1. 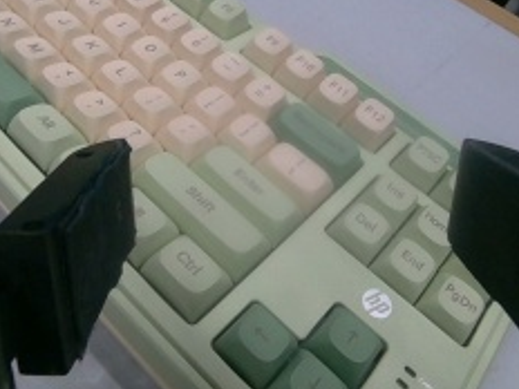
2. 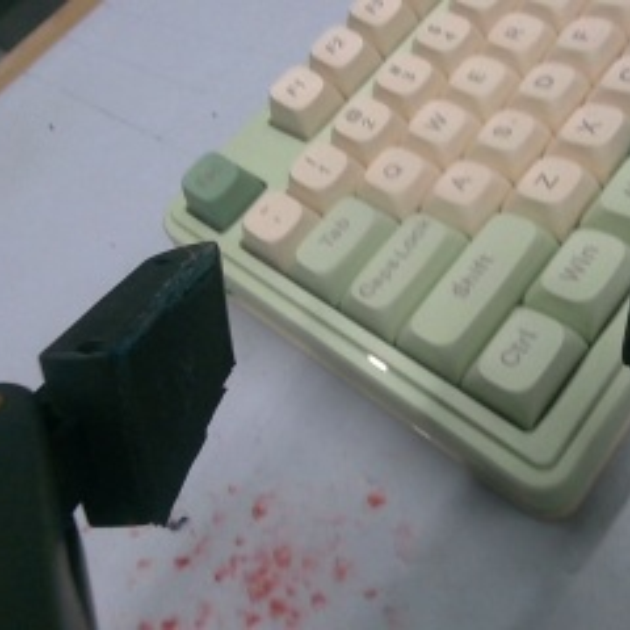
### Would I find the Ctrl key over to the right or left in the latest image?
right

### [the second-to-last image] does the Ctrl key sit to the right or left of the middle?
left

